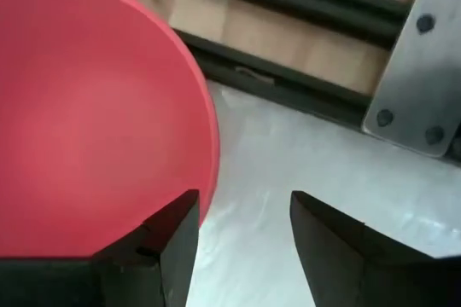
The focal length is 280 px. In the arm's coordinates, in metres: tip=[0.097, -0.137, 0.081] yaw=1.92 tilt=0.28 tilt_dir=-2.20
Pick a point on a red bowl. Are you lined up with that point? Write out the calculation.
Red bowl: at (81, 135)
Going straight down, the gripper lands at: (253, 166)
Gap right in the image ≈ -0.124 m
Gap up in the image ≈ 0.021 m
Image right, in the arm's axes = (cos(yaw), sin(yaw)) = (cos(1.92), sin(1.92)) = (-0.342, 0.940)
Image up, in the arm's axes = (-sin(yaw), cos(yaw)) = (-0.940, -0.342)
Move = gap right * image right + gap up * image up = -0.124 * (-0.342, 0.940) + 0.021 * (-0.940, -0.342) = (0.023, -0.124) m
New position = tip + move = (0.097, -0.137) + (0.023, -0.124) = (0.120, -0.261) m
Length of the move = sqrt(0.023^2 + (-0.124)^2) = 0.126 m
Lined up (within 0.02 m)? 0.126 >= 0.02, so no
